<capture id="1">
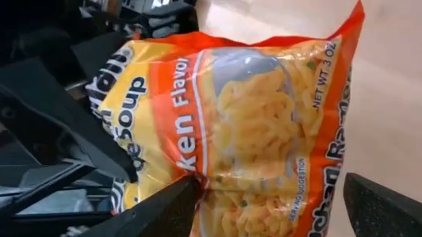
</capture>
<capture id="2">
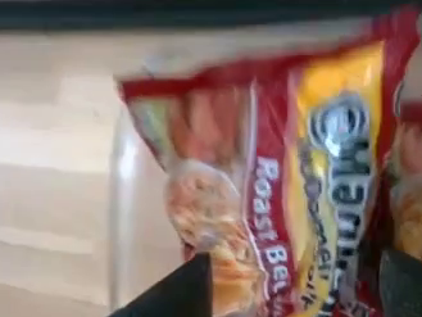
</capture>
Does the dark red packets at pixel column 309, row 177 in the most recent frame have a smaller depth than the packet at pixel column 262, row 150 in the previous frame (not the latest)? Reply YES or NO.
NO
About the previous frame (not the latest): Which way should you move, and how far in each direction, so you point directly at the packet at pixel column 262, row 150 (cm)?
Left: 0.4 centimetres / up: 1.9 centimetres
